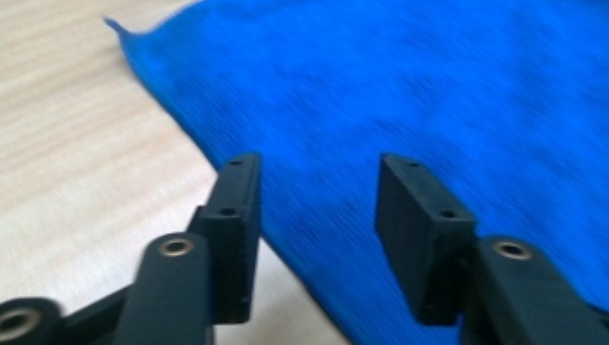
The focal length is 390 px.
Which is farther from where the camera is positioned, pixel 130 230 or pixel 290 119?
pixel 290 119

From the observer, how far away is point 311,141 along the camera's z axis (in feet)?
0.555

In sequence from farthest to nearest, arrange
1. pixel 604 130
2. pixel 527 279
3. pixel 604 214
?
pixel 604 130
pixel 604 214
pixel 527 279

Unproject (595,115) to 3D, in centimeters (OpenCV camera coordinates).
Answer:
(13.7, -2.7, 19.1)

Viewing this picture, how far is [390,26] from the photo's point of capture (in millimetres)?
221

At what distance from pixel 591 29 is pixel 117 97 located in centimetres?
26.2

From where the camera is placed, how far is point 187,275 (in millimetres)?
63

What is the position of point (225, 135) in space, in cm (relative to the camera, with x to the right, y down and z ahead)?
(-3.4, -1.6, 16.7)

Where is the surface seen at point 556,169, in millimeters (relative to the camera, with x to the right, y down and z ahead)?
(106, -1, 170)

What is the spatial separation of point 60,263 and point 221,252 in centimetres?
8.9

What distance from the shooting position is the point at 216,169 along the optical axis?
158 mm

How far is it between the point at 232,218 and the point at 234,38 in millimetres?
151

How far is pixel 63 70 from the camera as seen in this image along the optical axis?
0.185m

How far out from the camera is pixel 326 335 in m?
0.129

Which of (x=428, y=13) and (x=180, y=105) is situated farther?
(x=428, y=13)

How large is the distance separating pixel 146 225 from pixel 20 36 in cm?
14.2

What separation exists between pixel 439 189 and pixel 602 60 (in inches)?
7.65

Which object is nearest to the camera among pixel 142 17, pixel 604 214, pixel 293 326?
pixel 293 326

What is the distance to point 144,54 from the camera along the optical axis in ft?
0.623

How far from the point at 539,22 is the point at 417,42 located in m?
0.078

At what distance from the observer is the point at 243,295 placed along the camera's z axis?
79 millimetres

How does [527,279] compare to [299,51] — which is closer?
[527,279]

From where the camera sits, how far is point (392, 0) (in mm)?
235
